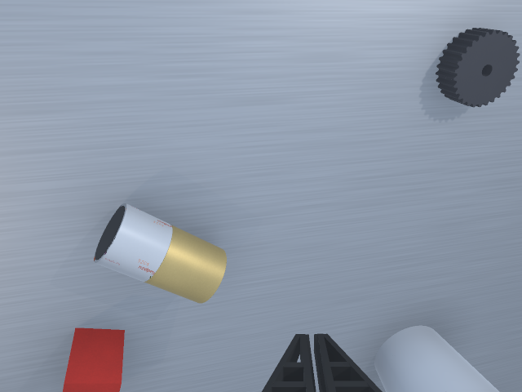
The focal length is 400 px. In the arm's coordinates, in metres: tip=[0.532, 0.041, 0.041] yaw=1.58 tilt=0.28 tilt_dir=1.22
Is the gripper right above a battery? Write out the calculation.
Battery: pixel (160, 255)
Going straight down, the gripper lands at: (231, 170)
Error right in the image: about -0.043 m
Error up in the image: about -0.027 m
Image right, in the arm's axes = (cos(yaw), sin(yaw)) = (cos(1.58), sin(1.58)) = (-0.009, 1.000)
Image up, in the arm's axes = (-sin(yaw), cos(yaw)) = (-1.000, -0.009)
Move = error right * image right + error up * image up = -0.043 * (-0.009, 1.000) + (-0.027) * (-1.000, -0.009) = (0.027, -0.043) m
Goal = tip + move = (0.532, 0.041) + (0.027, -0.043) = (0.559, -0.002) m
Length of the move = sqrt(0.027^2 + (-0.043)^2) = 0.051 m
Lined up (within 0.02 m)? 0.051 >= 0.02, so no
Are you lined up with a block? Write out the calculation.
Block: pixel (96, 361)
Going straight down, the gripper lands at: (231, 170)
Error right in the image: about -0.089 m
Error up in the image: about -0.094 m
Image right, in the arm's axes = (cos(yaw), sin(yaw)) = (cos(1.58), sin(1.58)) = (-0.009, 1.000)
Image up, in the arm's axes = (-sin(yaw), cos(yaw)) = (-1.000, -0.009)
Move = error right * image right + error up * image up = -0.089 * (-0.009, 1.000) + (-0.094) * (-1.000, -0.009) = (0.095, -0.088) m
Goal = tip + move = (0.532, 0.041) + (0.095, -0.088) = (0.627, -0.047) m
Length of the move = sqrt(0.095^2 + (-0.088)^2) = 0.129 m
Lined up (within 0.02 m)? 0.129 >= 0.02, so no
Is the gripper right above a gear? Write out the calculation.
Gear: pixel (477, 66)
Going straight down, the gripper lands at: (231, 170)
Error right in the image: about 0.132 m
Error up in the image: about 0.049 m
Image right, in the arm's axes = (cos(yaw), sin(yaw)) = (cos(1.58), sin(1.58)) = (-0.009, 1.000)
Image up, in the arm's axes = (-sin(yaw), cos(yaw)) = (-1.000, -0.009)
Move = error right * image right + error up * image up = 0.132 * (-0.009, 1.000) + 0.049 * (-1.000, -0.009) = (-0.050, 0.132) m
Goal = tip + move = (0.532, 0.041) + (-0.050, 0.132) = (0.482, 0.173) m
Length of the move = sqrt((-0.050)^2 + 0.132^2) = 0.141 m
Lined up (within 0.02 m)? 0.141 >= 0.02, so no
